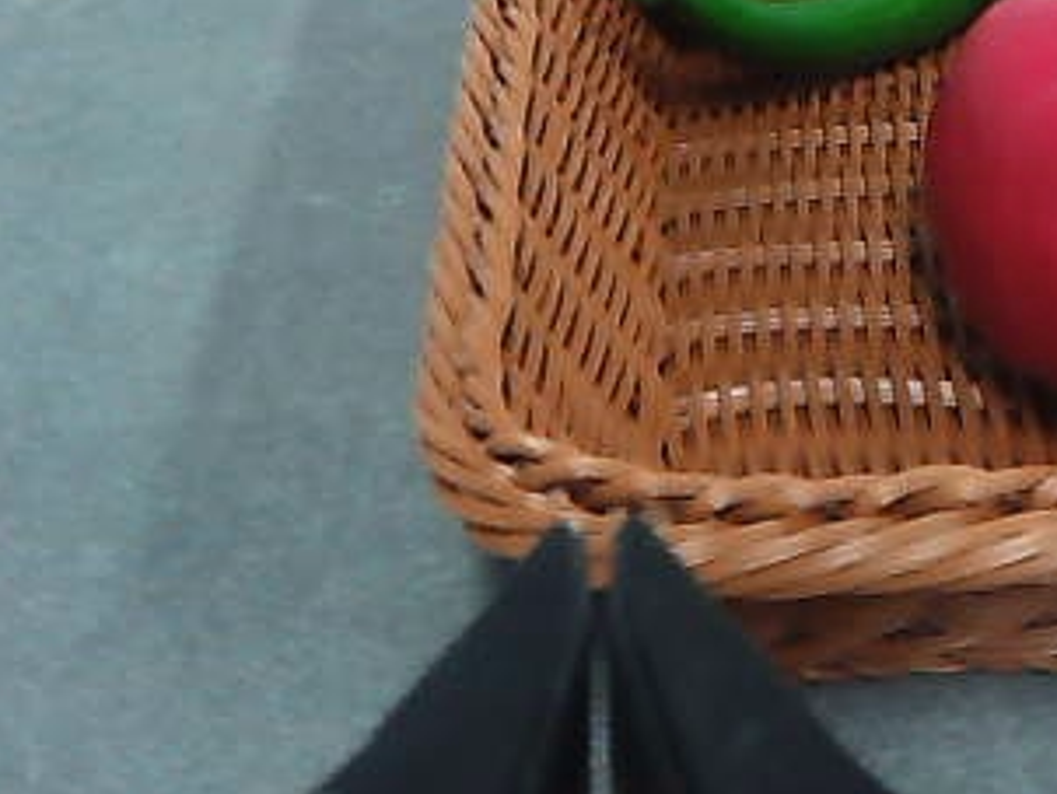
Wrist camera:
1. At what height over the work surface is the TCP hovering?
Roughly 11.6 cm.
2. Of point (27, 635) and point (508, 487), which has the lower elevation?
Point (27, 635).
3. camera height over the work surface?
Roughly 20.9 cm.
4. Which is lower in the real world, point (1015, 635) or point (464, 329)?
Point (1015, 635).
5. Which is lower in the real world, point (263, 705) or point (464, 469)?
Point (263, 705).
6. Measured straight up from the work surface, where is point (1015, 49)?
Roughly 7.4 cm.
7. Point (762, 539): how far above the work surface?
Roughly 6.1 cm.
